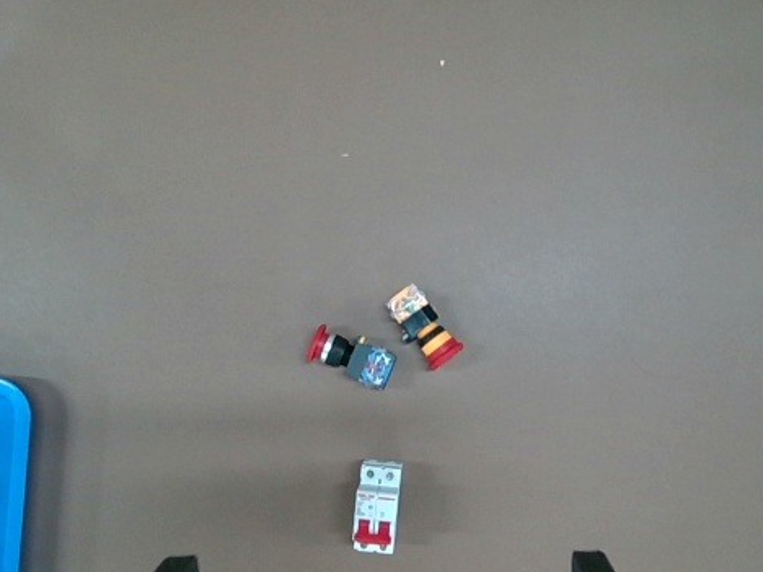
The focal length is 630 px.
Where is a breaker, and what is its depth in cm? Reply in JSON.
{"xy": [375, 507], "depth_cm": 53.8}
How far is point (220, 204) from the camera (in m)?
0.602
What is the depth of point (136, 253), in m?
0.603
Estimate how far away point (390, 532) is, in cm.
53.6
